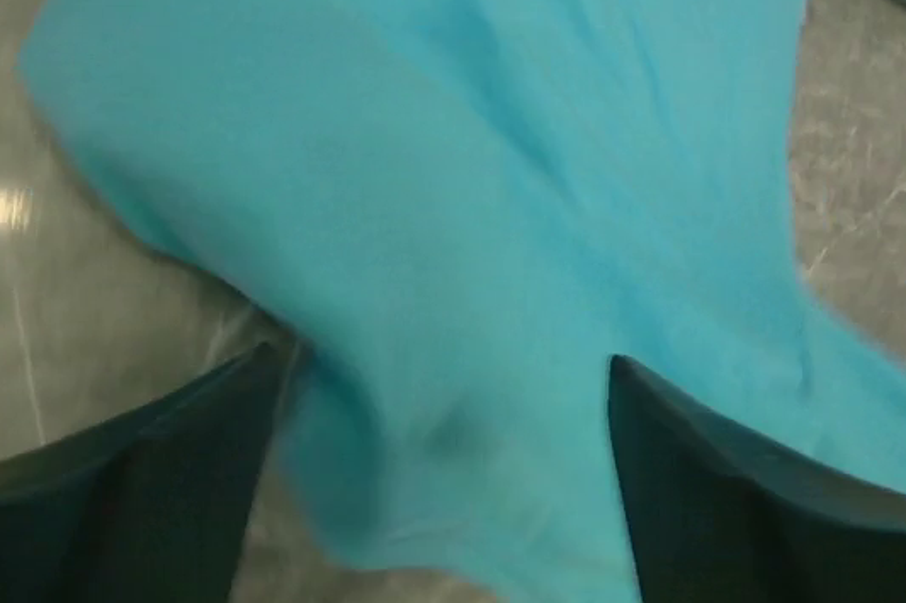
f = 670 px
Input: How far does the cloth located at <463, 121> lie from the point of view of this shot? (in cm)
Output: 27.4
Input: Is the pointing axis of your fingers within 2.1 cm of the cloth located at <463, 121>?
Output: no
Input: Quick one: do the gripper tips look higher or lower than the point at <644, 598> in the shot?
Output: higher
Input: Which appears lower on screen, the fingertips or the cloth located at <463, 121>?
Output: the fingertips
